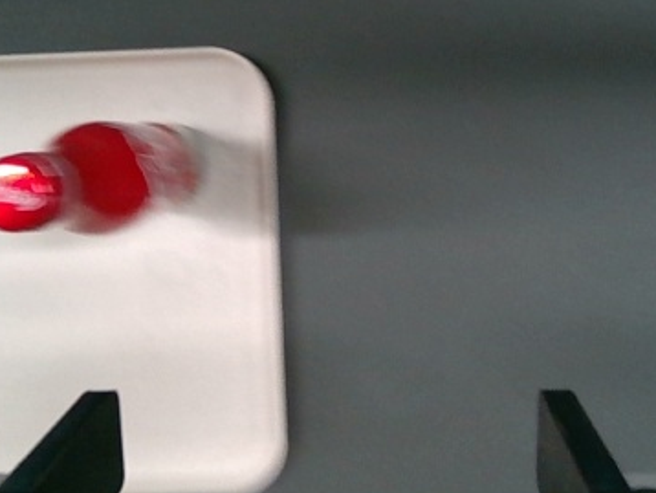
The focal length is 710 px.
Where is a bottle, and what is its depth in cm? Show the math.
Position in the image: (98, 175)
Opposite edges: (68, 131), (101, 230)
Apparent size = sqrt((101 - 68)^2 + (230 - 131)^2) = 104 px
Physical size: about 4.1 cm
Distance = focal length * physical size / apparent size = 710 * 4.1 / 104 = 28.0 cm
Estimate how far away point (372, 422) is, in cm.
43.0
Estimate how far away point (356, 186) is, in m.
0.425
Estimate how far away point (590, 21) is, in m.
0.427
